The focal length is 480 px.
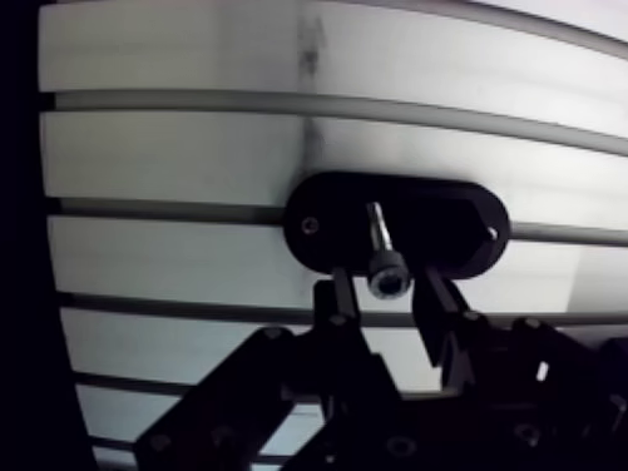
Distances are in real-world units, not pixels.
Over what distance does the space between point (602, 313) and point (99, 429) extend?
12.17 inches

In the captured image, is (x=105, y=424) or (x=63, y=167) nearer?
(x=63, y=167)

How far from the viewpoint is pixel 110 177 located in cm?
20.2

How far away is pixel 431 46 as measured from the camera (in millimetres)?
191

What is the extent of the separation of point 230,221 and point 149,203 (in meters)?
0.039

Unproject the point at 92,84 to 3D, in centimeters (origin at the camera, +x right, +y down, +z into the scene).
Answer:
(-9.7, -6.7, 18.7)

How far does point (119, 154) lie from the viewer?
0.651 ft

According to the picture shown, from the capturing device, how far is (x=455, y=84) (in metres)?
0.196

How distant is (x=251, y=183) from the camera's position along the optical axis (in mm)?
206

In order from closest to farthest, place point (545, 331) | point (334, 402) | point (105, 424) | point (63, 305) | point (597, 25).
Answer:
point (334, 402) < point (545, 331) < point (597, 25) < point (63, 305) < point (105, 424)

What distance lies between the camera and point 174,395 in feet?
0.799

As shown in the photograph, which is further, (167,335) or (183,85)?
(167,335)

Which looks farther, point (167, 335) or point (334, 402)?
point (167, 335)

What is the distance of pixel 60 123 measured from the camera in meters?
0.192

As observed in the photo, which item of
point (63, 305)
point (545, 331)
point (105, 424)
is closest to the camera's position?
point (545, 331)

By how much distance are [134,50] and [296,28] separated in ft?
0.228

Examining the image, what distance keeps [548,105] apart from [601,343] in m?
0.151

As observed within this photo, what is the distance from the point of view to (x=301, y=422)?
25.1 cm

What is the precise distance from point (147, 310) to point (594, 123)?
9.52 inches

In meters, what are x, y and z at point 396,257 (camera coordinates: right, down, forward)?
(0.030, 0.008, 0.171)

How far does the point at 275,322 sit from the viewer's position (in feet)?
0.764

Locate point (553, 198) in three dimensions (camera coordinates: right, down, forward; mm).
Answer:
(118, -18, 217)

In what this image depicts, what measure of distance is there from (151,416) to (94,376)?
0.129 feet
